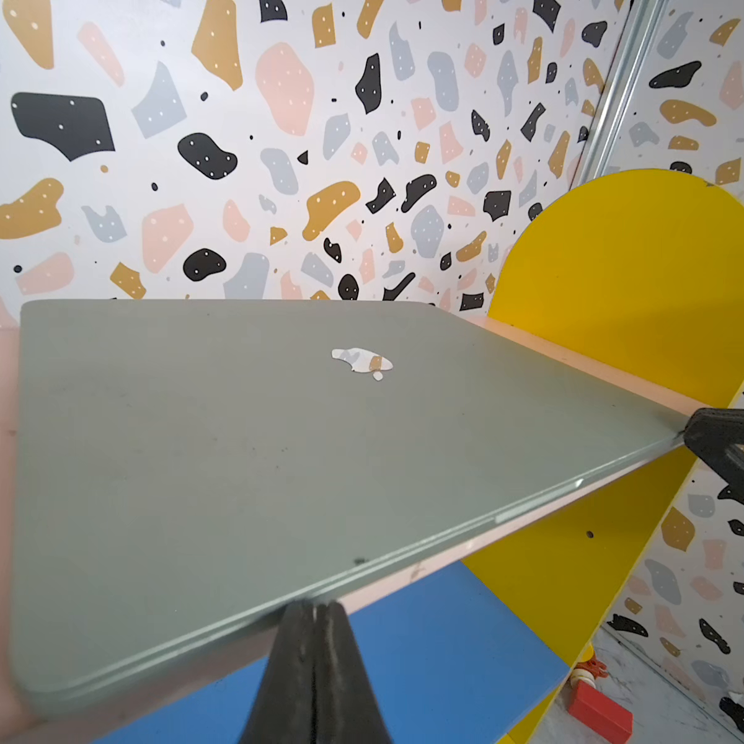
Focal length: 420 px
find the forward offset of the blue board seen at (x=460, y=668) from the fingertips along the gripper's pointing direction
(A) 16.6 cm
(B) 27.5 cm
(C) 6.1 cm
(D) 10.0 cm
(A)
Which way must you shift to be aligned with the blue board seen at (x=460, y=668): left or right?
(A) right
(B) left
(A)
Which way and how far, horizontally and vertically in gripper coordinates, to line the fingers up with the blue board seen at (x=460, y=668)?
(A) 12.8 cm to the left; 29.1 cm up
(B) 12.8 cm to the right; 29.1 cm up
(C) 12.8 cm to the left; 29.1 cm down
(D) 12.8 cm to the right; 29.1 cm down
(D)
